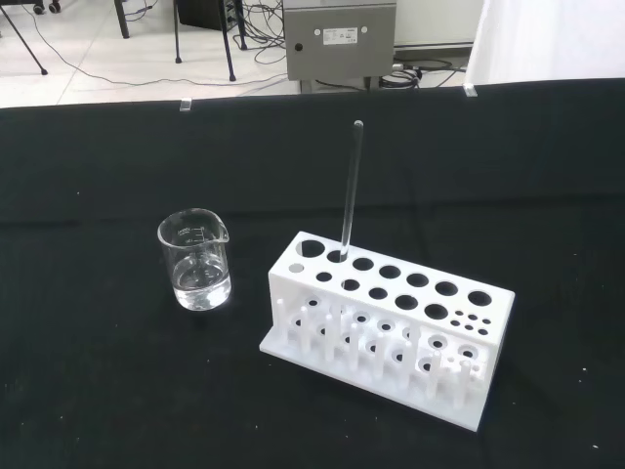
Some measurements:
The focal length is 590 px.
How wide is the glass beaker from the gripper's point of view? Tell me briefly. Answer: Roughly 2.4 inches.
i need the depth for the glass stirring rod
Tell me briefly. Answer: Somewhere near 19.7 inches.
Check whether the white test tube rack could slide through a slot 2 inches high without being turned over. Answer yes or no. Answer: no
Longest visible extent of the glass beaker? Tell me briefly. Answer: My estimate is 4.5 inches.
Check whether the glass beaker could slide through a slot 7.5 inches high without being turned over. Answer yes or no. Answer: yes
